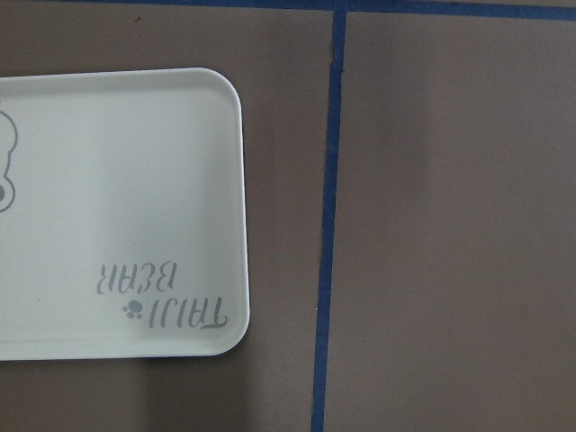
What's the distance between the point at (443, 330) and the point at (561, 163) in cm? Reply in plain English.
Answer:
16.4 centimetres or so.
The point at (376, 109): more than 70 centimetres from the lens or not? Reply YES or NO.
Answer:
NO
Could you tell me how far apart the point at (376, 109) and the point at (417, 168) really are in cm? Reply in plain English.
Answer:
Straight line: 5.8 centimetres.
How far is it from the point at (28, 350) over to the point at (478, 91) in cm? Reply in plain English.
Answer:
Roughly 42.1 centimetres in a straight line.
